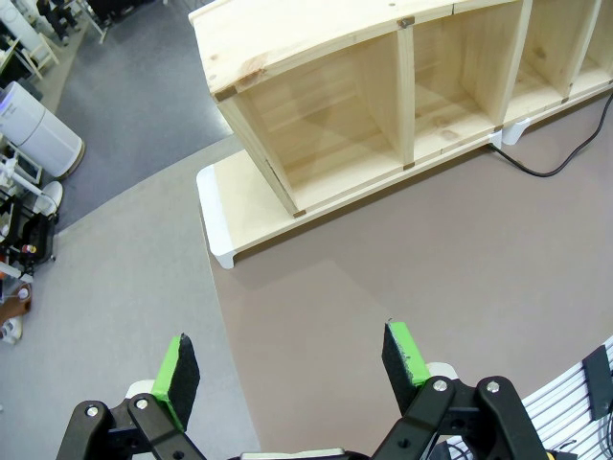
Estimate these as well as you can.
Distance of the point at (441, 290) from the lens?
around 50.5 cm
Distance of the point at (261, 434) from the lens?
around 48.3 cm
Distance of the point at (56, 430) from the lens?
around 147.3 cm
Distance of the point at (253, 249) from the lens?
around 61.2 cm
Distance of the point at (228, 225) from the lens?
around 58.2 cm
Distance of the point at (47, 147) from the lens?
around 201.7 cm
